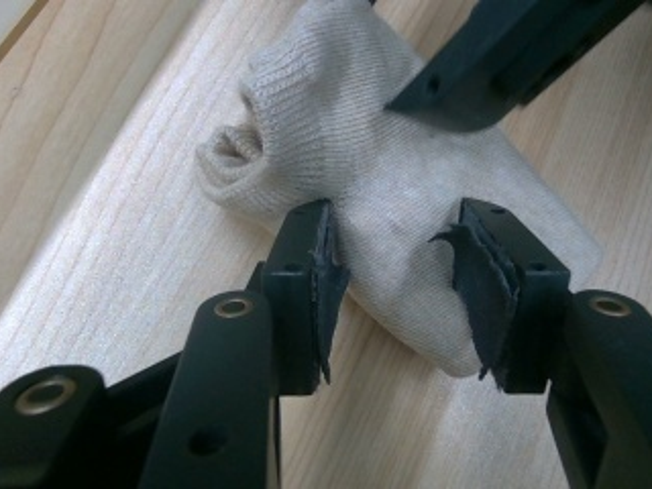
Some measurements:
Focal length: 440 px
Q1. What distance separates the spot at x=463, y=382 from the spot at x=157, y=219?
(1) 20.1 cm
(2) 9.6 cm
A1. (2) 9.6 cm

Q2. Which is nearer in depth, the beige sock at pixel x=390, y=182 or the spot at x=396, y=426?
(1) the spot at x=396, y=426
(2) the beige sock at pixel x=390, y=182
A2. (2) the beige sock at pixel x=390, y=182

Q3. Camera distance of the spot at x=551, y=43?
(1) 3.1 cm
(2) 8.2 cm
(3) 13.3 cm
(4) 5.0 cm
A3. (2) 8.2 cm

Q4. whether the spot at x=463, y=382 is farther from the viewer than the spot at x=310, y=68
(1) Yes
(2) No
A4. (1) Yes

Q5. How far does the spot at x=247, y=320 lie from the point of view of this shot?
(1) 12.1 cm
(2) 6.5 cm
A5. (2) 6.5 cm

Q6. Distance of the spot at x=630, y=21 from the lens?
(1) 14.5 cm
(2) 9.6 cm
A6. (1) 14.5 cm

